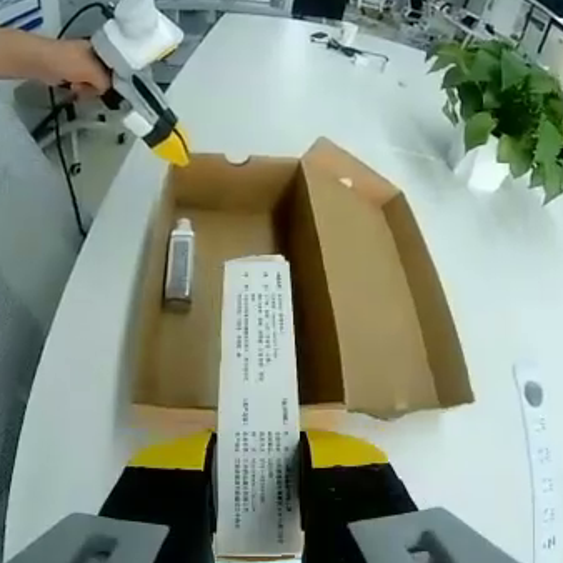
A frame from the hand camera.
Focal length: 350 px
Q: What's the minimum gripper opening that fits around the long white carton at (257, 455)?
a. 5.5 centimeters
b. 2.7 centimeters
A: b.
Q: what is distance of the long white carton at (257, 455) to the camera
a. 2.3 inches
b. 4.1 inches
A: b.
